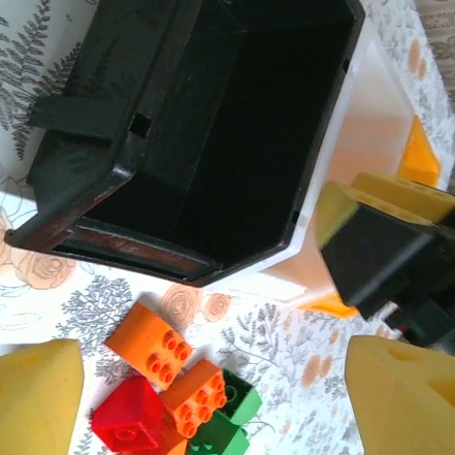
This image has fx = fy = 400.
Taking the red lego seen at x=128, y=421 as the fixed target, in which direction, right or left, must the green brick seen at x=242, y=403 travel within the frame? Return JSON.
Answer:
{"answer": "left"}
gripper needs to line up with the small orange brick seen at x=144, y=340. which way should it move sideways, left or right? Return JSON.
Answer:
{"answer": "left"}
If the small orange brick seen at x=144, y=340 were slid to the red lego seen at x=128, y=421, which way would it move in the image, down or up? Return JSON.
Answer:
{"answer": "down"}
In which vertical direction within the image would the gripper move away from the green brick seen at x=242, y=403? Return JSON.
Answer:
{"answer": "up"}
